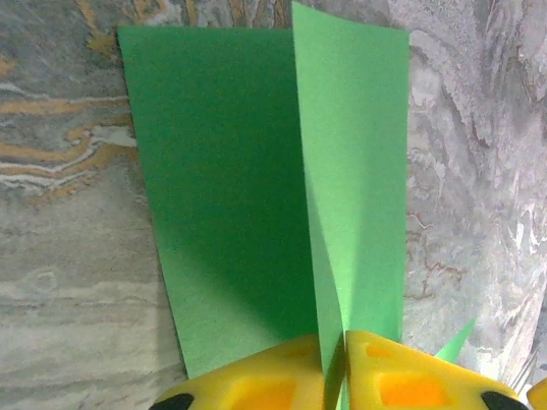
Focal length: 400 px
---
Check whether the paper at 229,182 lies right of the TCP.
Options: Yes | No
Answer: No
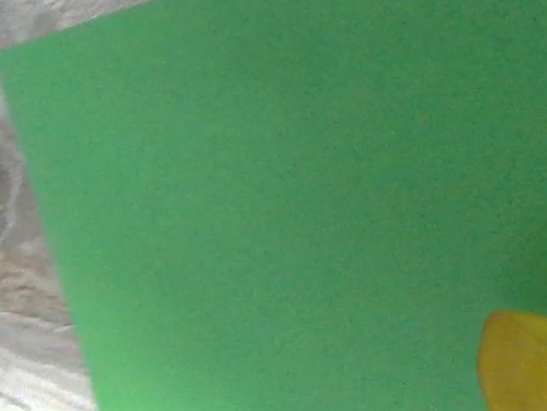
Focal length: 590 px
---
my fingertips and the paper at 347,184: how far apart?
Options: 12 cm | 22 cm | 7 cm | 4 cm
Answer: 4 cm
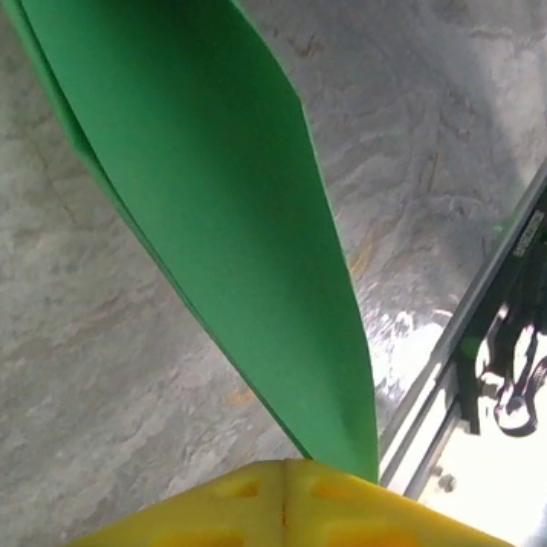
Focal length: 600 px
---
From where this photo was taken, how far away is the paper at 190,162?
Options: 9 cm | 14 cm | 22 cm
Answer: 9 cm
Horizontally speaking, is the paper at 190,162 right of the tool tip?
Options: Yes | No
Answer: No
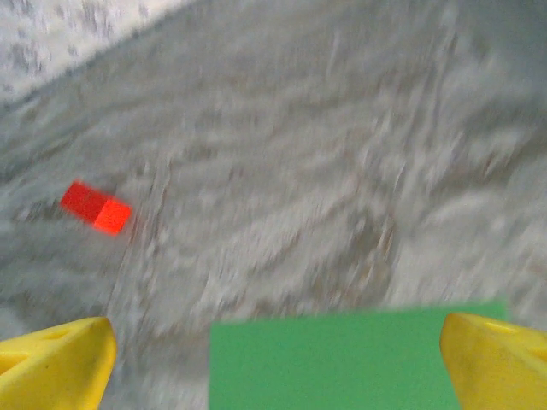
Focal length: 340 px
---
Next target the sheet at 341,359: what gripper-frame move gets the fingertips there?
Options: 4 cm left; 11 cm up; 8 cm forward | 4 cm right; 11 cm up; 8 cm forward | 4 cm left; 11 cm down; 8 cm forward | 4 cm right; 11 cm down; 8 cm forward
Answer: 4 cm right; 11 cm down; 8 cm forward
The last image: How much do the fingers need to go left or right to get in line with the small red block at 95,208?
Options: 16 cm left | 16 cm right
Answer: 16 cm left
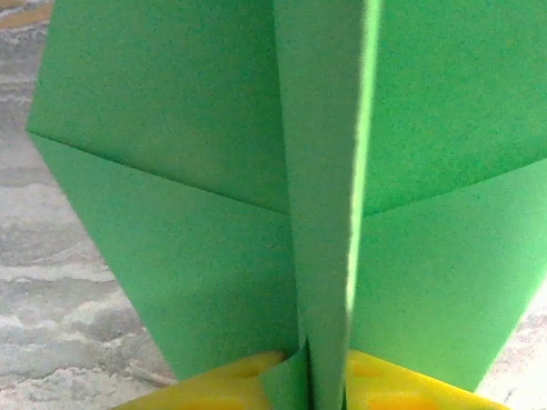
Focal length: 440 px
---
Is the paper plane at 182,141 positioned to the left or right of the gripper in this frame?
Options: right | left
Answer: left
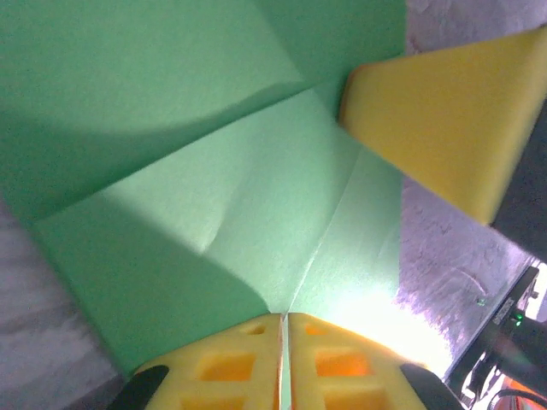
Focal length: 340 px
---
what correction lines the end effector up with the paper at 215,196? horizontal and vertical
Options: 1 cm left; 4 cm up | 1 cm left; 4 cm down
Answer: 1 cm left; 4 cm up
